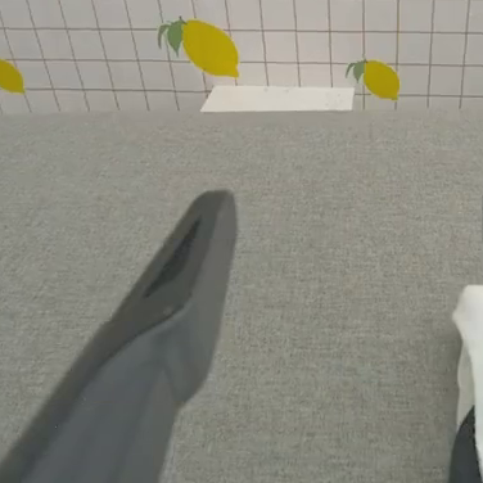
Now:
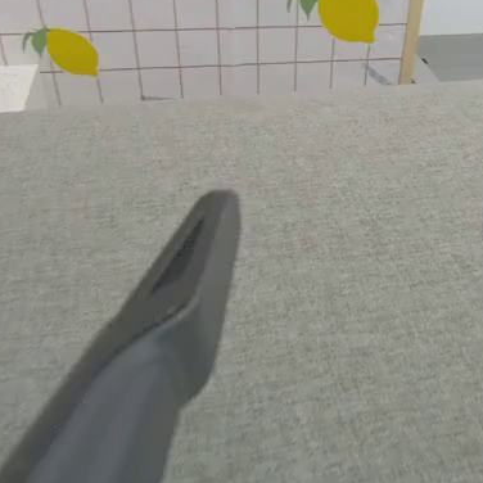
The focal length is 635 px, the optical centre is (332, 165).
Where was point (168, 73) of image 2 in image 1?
[451, 100]
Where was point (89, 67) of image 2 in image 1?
[391, 92]
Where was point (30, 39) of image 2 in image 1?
[352, 68]
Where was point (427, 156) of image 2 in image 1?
out of view
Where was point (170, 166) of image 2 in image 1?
out of view
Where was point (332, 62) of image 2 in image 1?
out of view
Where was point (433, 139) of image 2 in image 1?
out of view
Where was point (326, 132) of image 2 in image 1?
out of view
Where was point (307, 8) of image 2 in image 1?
out of view
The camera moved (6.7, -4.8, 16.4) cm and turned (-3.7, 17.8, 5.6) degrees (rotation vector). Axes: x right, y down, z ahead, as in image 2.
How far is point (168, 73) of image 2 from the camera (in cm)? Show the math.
Match in image 1: (451, 100)
Lens distortion: small
Corrected for the turn = (451, 100) rotated by (3.7, -17.8, -5.6) degrees = (243, 57)
Parallax in x = 243 - 168 = 75 px
Pixels from centre = 243 - 332 = -89 px
Depth = (focal length · move right - pixels from centre · move ahead) / parallax = (635 · 6.7 - (-89) · 16.4) / 75 = (4254.5 - (-1459.6)) / 75 = 5714.1 / 75 = 76.2 cm
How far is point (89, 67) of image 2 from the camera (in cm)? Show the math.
Match in image 1: (391, 92)
Lens distortion: small
Corrected for the turn = (391, 92) rotated by (3.7, -17.8, -5.6) degrees = (181, 52)
Parallax in x = 181 - 89 = 92 px
Pixels from centre = 181 - 332 = -151 px
Depth = (focal length · move right - pixels from centre · move ahead) / parallax = (635 · 6.7 - (-151) · 16.4) / 92 = (4254.5 - (-2476.4)) / 92 = 6730.9 / 92 = 73.2 cm
